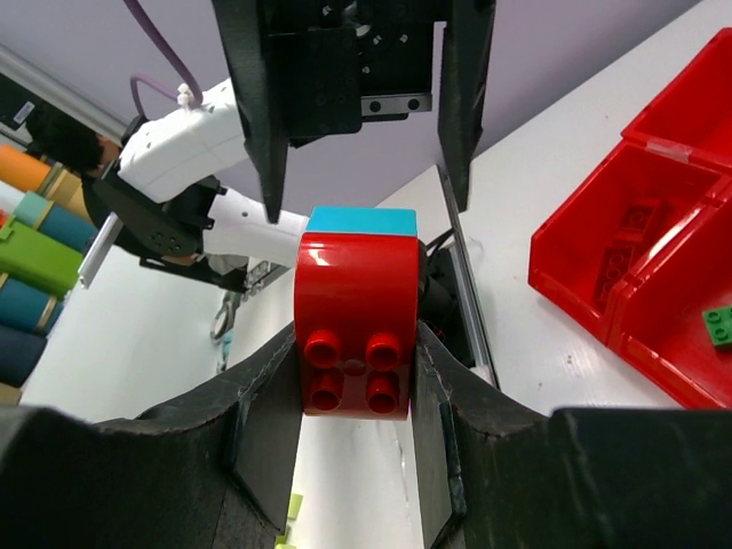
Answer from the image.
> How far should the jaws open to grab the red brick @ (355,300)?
3.2 cm
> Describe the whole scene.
A black gripper holds a curved red toy brick with a blue piece on it above a white table. Another robot arm, with white and black parts and its own black gripper, reaches in from across the table. Red bins with a few toy bricks are on the right, and a row of colourful objects is on the left.
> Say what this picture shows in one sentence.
A gripper is holding a red and blue toy brick over a white table, with a second robot gripper facing it and red bins off to the side.
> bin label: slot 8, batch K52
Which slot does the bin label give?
Slot 8
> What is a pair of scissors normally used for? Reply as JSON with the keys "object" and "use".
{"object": "scissors", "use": "cutting things such as paper or string"}
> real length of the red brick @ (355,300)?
5.5 cm
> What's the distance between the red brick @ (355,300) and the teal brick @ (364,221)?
2.7 cm
